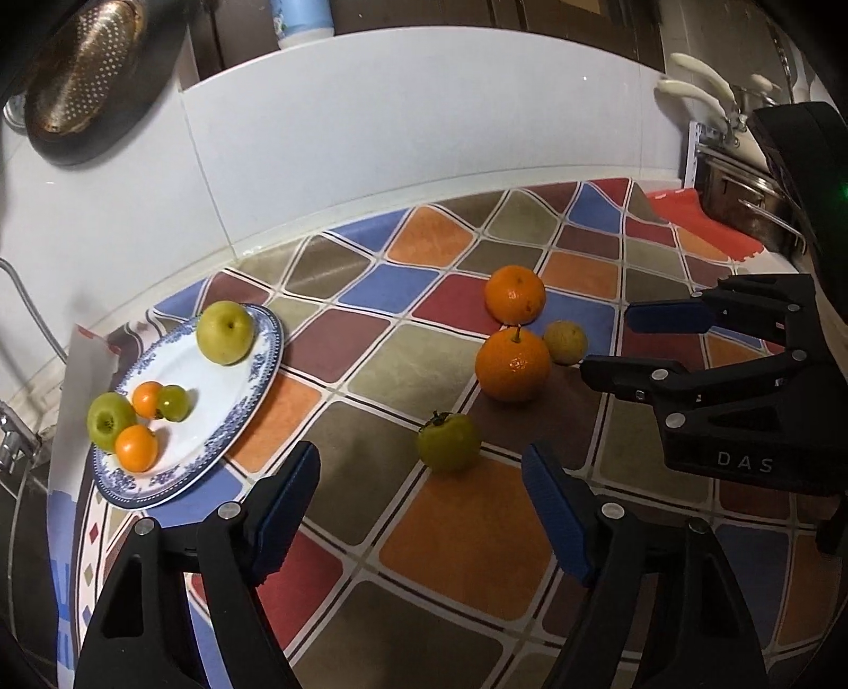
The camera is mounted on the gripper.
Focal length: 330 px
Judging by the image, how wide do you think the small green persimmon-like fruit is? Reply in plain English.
My estimate is 2.9 cm.

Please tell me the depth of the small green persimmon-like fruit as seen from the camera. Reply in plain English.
Estimated at 13.9 cm.

